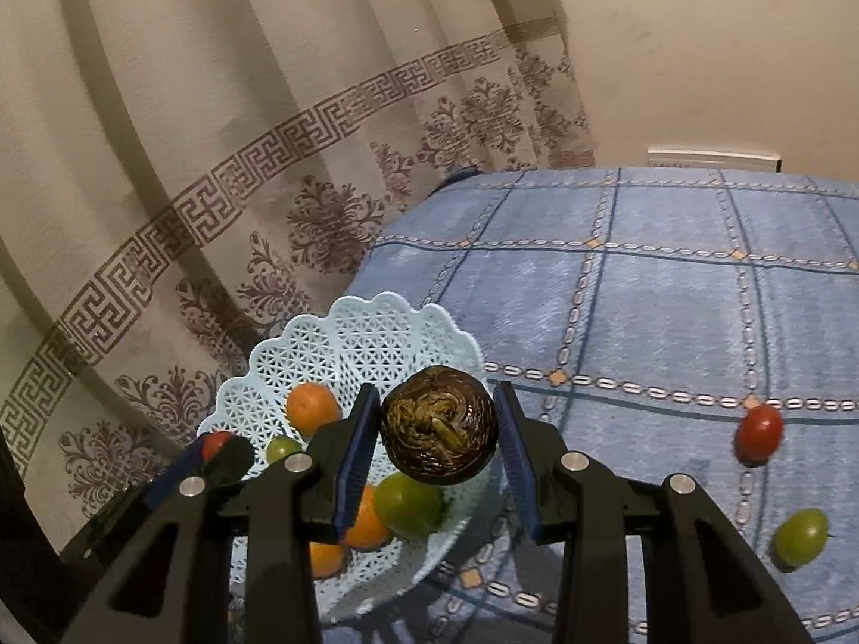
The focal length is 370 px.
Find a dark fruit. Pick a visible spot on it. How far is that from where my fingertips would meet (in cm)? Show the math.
Where the fingertips would meet: pixel (439, 400), depth ≈ 12.9 cm
Dark fruit: pixel (438, 420), depth ≈ 10.3 cm
Ahead = object depth − fingertip depth = 10.3 − 12.9 = -2.6 cm
Right of the fingertips ≈ -0.1 cm
Down from the fingertips ≈ -0.1 cm
Distance = √(ahead² + right² + down²) = √((-2.6)² + (-0.1)² + (-0.1)²) = 2.6 cm
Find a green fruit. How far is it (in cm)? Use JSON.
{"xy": [411, 506], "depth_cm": 14.9}
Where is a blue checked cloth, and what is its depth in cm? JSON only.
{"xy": [643, 305], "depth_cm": 22.2}
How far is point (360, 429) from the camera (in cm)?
9.5
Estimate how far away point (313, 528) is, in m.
0.063
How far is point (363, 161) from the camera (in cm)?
38.3
